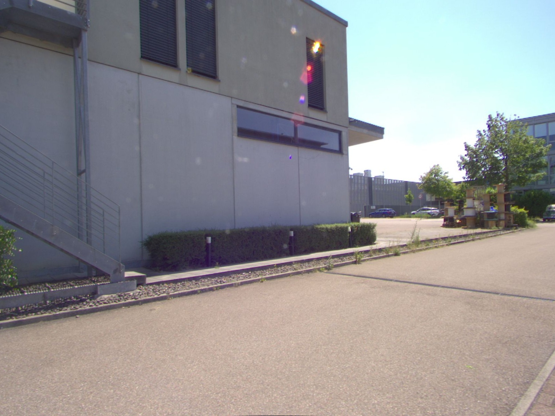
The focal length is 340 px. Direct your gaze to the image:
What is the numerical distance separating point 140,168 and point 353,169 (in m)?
9.00

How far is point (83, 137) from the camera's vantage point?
296 inches

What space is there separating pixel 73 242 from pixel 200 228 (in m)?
4.26

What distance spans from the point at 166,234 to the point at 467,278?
265 inches

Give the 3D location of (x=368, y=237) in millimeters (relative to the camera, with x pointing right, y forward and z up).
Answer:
(3543, 13313, -1131)

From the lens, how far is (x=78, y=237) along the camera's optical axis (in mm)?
6606

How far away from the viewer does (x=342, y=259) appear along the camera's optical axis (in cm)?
1012

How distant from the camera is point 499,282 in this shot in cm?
685

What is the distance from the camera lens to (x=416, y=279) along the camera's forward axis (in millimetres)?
7411

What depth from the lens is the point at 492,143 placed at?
32715 mm

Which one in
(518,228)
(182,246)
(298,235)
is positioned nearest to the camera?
(182,246)

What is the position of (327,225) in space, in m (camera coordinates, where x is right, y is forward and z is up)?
(1.70, 11.67, -0.58)

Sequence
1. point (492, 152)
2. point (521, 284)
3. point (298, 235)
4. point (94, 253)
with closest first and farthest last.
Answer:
point (94, 253) → point (521, 284) → point (298, 235) → point (492, 152)

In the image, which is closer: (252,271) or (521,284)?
(521,284)

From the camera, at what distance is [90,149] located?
7021 millimetres

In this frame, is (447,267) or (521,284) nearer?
(521,284)

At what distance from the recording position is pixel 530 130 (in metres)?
39.9

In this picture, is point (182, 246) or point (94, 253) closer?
point (94, 253)

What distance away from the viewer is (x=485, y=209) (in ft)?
76.8

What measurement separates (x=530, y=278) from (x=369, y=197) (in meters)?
72.9

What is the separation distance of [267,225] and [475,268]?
6094 millimetres

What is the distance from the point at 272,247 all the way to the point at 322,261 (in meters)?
1.52

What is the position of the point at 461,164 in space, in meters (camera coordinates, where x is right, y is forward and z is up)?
(19.48, 36.44, 4.38)
